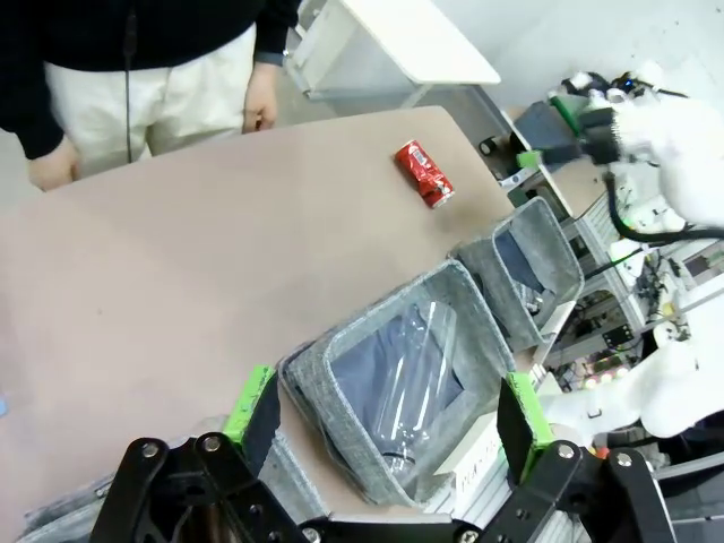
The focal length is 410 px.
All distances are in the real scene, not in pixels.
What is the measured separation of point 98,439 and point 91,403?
0.04 metres

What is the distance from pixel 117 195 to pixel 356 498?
0.48 metres

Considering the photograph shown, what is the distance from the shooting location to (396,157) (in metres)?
0.75

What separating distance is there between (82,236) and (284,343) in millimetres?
281

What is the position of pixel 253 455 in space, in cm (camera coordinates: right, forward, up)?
(-3.2, 11.2, -5.3)

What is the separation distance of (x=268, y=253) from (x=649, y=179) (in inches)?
114.75

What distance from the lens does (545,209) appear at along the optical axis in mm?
814

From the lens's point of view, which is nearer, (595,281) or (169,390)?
(169,390)

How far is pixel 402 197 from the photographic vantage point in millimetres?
725

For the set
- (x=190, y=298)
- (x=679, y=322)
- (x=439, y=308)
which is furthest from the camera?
(x=679, y=322)

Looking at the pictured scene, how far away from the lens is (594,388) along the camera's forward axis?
0.78m

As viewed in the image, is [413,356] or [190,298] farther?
[413,356]

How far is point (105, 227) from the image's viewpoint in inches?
16.58

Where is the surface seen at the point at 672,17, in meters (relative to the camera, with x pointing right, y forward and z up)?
(2.208, 1.855, 1.850)

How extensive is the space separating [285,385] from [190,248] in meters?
0.20

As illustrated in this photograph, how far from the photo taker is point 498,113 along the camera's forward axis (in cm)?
314.9

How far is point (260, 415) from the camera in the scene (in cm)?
11.9

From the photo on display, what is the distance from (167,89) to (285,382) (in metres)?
0.44

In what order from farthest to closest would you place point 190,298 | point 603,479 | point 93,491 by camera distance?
point 190,298 > point 93,491 > point 603,479

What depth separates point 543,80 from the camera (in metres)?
2.81

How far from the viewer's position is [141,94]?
477 mm

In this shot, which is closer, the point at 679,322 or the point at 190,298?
the point at 190,298

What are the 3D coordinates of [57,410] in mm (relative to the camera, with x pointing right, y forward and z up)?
(-310, 319, -135)
